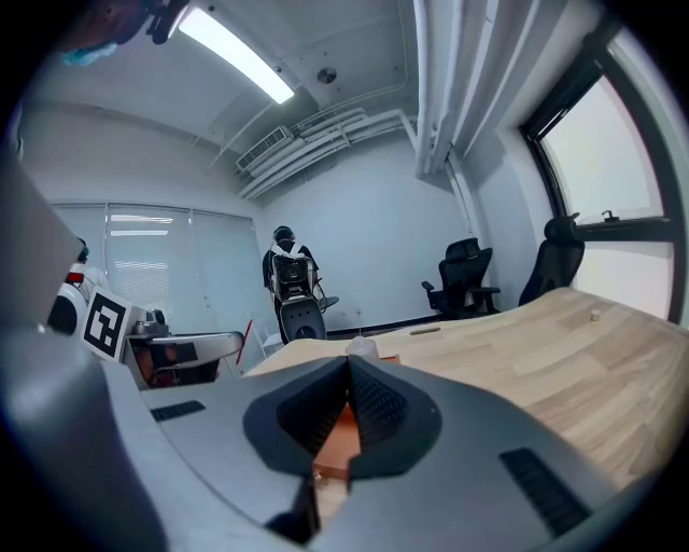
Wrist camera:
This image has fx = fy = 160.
Operator: what is distance of the surface at (412, 218) to the camera
Measure in centimeters. Round it. Don't use digits.
Robot: One hundred ninety-eight centimetres
Operator: Camera distance of the surface at (417, 176) in centimeters? Round it. Don't use digits.
Robot: One hundred eighty-seven centimetres
Operator: Depth check: which is nearer the camera, the surface at (438, 214) or the surface at (324, 164)?
Robot: The surface at (438, 214)
Operator: How far away from the viewer does the surface at (269, 329) sit in centimeters? Round it. Don't use digits.
Robot: Two hundred forty-five centimetres
Operator: Distance from the surface at (445, 312) to the surface at (269, 329) in centimeters? Round it. Don't use digits.
Robot: Two hundred fifty centimetres
Operator: What's the range from the camera to the surface at (445, 312) in centimeters? Round it. Don't use digits.
Robot: One hundred forty-two centimetres
Operator: Along the viewing direction, how far away is the surface at (315, 183) in centimeters? Round it. Don't use digits.
Robot: Two hundred thirty-seven centimetres
